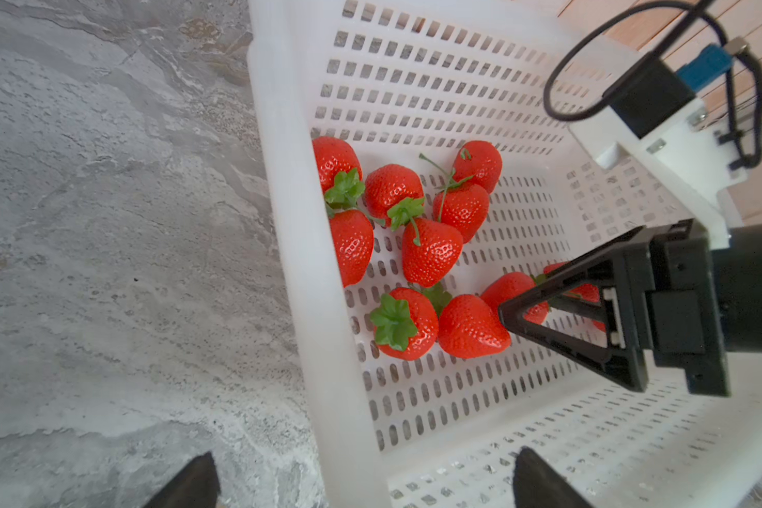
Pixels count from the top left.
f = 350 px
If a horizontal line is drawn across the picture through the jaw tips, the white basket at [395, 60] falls above it.
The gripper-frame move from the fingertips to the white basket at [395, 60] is 17 millimeters to the right, 98 millimeters up and 158 millimeters forward.
